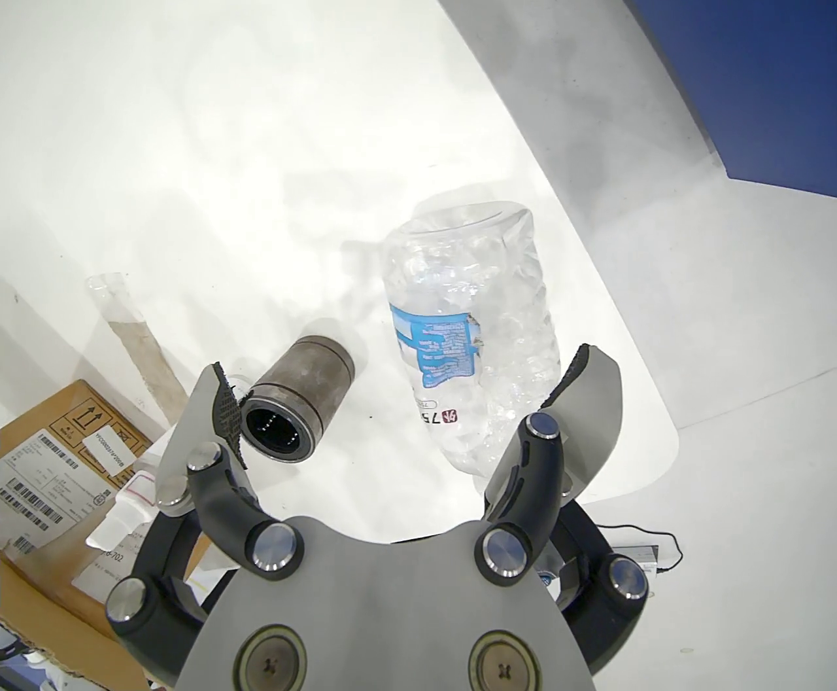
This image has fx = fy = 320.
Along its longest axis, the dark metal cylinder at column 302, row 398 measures 82 mm.
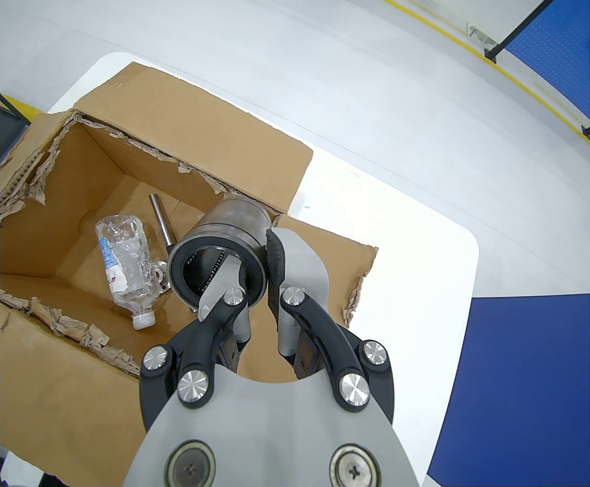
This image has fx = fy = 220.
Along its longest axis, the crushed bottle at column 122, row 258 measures 176 mm.
